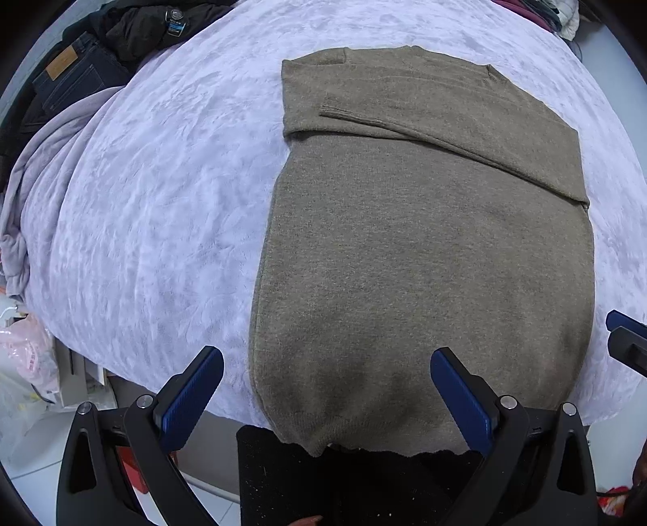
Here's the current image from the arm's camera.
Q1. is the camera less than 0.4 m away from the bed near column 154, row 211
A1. Yes.

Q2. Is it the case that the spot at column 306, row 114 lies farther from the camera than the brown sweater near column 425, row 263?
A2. Yes.

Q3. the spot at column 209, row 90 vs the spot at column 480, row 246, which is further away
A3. The spot at column 209, row 90.

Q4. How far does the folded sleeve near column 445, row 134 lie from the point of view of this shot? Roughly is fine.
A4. Roughly 0.23 m.

